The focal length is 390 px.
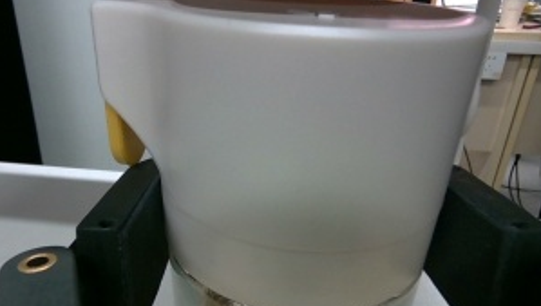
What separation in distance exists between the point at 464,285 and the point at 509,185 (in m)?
1.614

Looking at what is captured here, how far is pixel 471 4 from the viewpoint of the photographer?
1.517 meters

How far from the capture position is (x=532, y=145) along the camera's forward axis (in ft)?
4.446

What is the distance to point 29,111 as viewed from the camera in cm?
134.8

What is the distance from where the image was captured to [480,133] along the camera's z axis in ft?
4.427

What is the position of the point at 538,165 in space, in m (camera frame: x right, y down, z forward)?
(0.938, 0.044, 1.405)

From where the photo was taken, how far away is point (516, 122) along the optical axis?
131.7 cm

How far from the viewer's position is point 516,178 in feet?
4.713

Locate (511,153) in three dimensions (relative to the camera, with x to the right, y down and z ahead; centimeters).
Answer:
(82.1, 0.0, 136.8)

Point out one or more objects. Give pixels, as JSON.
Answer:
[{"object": "jar", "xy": [284, 147]}]

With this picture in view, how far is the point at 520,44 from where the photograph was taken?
3.954 ft

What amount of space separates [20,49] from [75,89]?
8.17 inches

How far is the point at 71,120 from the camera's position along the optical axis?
1.446 metres
